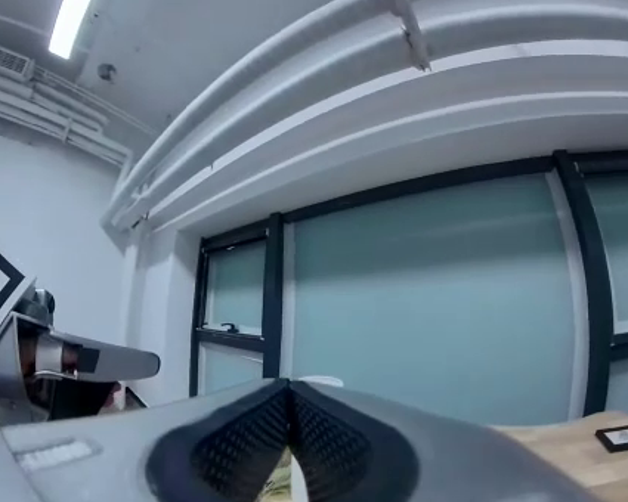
The spot at (291,245) and the spot at (398,179): which of them is farther from the lens? Answer in a sentence. -> Of the spot at (291,245) and the spot at (398,179), the one farther from the camera is the spot at (291,245).
Guess how far the spot at (206,194) is from the lens. (in centimetres) Answer in a sentence. -> Judging by eye, the spot at (206,194) is 163 cm from the camera.
The spot at (151,222) — depth, in centimetres? Answer in a sentence. -> The distance between the lens and the spot at (151,222) is 207 cm.
How far away from the viewer does the spot at (120,340) sit, in centimetres? Tell me briefly. -> The spot at (120,340) sits 168 cm from the camera.
From the spot at (120,340), how far is the spot at (151,222), in centimetres? Answer in a sentence. -> The real-world distance between the spot at (120,340) and the spot at (151,222) is approximately 133 cm.
